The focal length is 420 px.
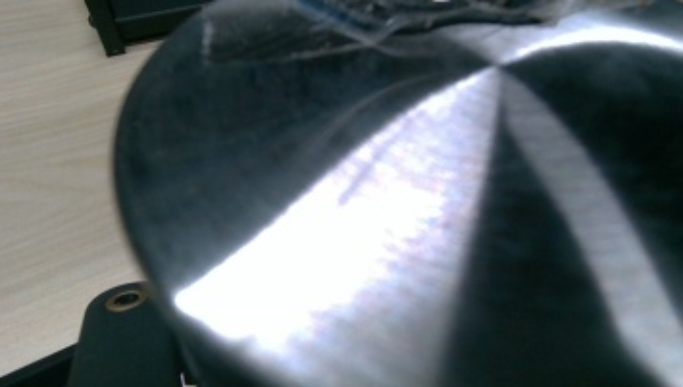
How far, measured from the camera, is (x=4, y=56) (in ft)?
0.726

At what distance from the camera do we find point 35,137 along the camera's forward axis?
17.6 cm

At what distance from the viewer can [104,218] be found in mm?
137

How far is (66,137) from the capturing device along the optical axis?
176 mm

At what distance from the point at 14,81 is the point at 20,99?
18mm

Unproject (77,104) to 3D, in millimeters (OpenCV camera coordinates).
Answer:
(-119, -40, 193)

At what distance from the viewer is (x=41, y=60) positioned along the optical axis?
8.63 inches

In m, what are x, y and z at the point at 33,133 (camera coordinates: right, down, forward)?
(-0.128, -0.025, 0.178)

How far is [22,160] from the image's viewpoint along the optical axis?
0.166 meters

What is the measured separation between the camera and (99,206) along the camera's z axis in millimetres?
144

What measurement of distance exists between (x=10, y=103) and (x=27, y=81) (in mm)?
18

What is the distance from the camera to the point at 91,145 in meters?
0.174

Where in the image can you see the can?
(491, 206)
